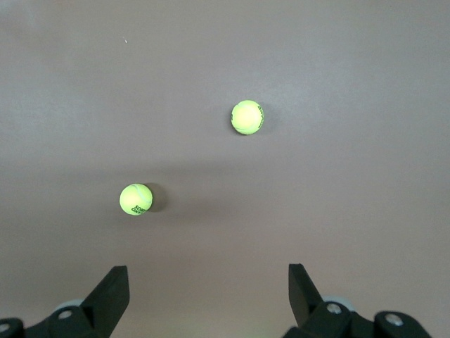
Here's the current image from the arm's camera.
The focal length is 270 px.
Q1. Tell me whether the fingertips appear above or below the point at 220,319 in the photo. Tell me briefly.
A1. The fingertips appear above the point at 220,319 in the photo.

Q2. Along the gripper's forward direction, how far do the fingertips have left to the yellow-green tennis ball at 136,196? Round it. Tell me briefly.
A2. Around 40 cm forward.

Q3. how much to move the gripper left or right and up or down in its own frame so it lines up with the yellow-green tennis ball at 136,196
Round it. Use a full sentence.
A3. The gripper should go 17 cm to the left and 4 cm down.

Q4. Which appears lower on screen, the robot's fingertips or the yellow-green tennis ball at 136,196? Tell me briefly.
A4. In the image, the robot's fingertips appear lower than the yellow-green tennis ball at 136,196.

